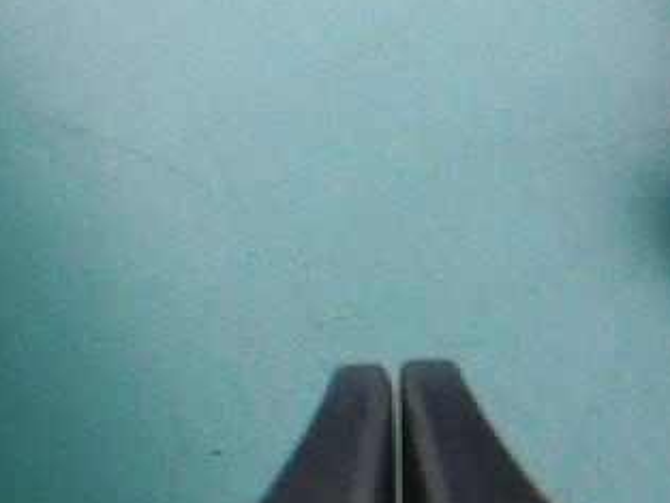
Question: Measure pixel (163, 135) to pixel (630, 221), straight line. I need it in inches.
Answer: Roughly 7.5 inches

Question: What is the distance between the camera and pixel (161, 165) (inches)?
Answer: Roughly 16.8 inches

Question: Is the separation between pixel (78, 114) and the camera under 10 inches? (yes/no)
Answer: No

